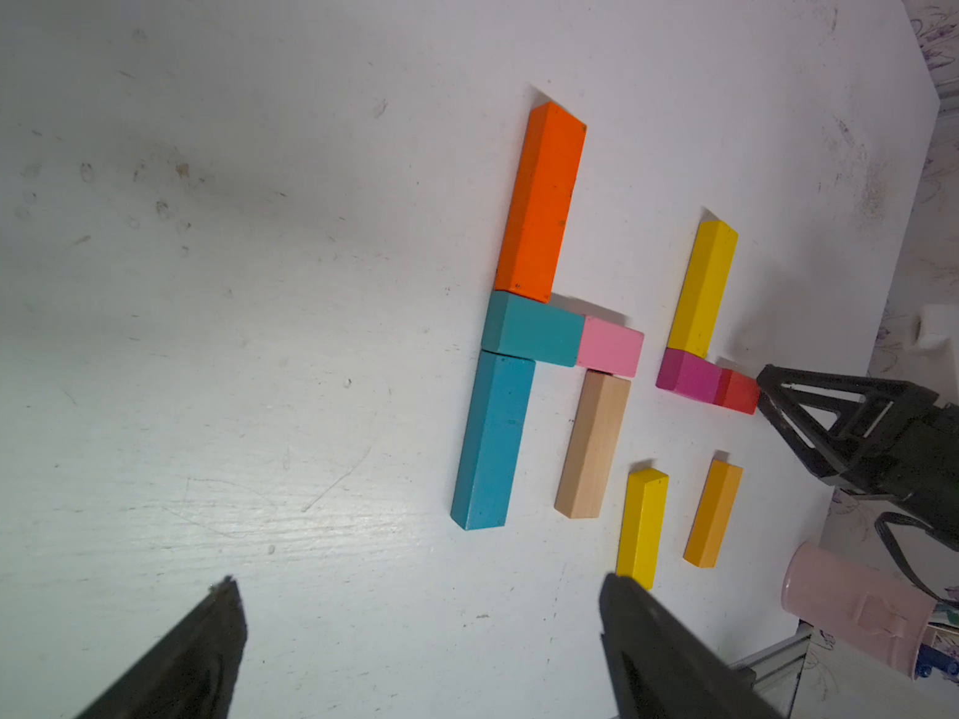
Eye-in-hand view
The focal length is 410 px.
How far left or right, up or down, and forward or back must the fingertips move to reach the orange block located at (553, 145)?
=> 6.2 cm right, 8.6 cm up, 17.0 cm forward
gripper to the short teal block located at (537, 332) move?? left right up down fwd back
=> 5.7 cm right, 0.2 cm up, 14.3 cm forward
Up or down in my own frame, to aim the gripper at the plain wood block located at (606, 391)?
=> down
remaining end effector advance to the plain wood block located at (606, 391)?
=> ~16.3 cm
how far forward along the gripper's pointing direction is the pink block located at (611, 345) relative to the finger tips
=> ~17.0 cm
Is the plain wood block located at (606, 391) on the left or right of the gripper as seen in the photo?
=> right
